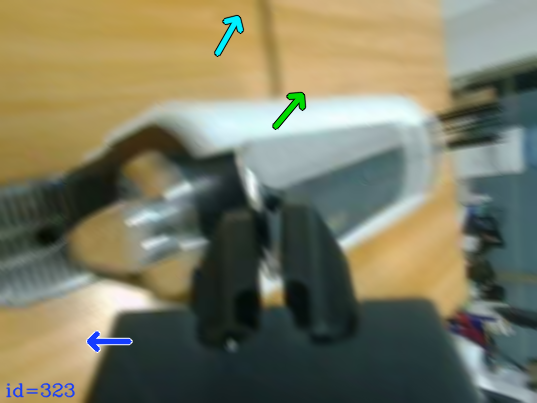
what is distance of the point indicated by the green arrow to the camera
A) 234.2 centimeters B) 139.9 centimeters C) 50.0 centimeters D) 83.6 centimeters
C)
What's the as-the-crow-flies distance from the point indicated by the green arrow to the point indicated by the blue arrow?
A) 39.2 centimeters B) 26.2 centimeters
A)
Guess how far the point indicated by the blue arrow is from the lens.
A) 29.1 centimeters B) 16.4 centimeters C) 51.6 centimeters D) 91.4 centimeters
A)
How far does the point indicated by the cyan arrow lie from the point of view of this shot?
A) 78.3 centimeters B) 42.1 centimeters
B)
